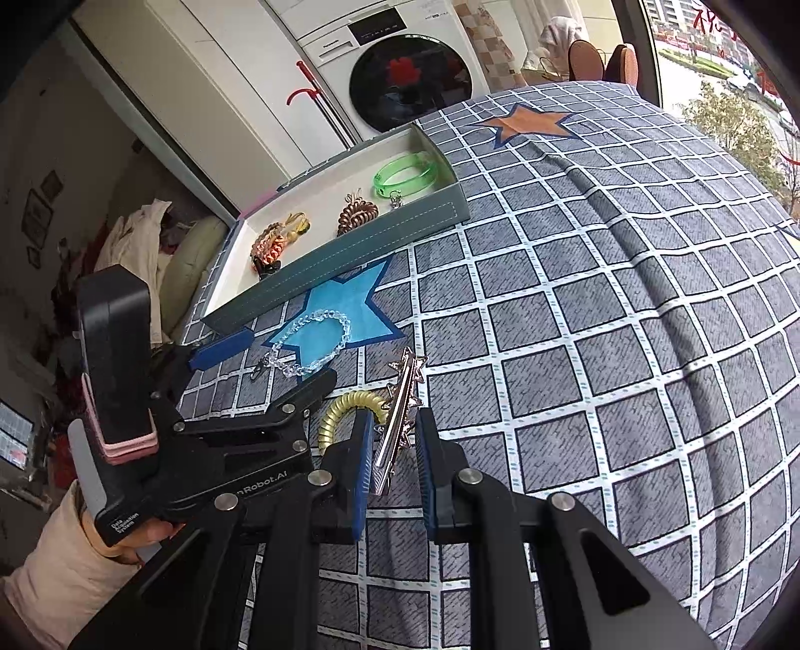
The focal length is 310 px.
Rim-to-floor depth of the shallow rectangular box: 3.0 cm
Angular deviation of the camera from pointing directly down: 42 degrees
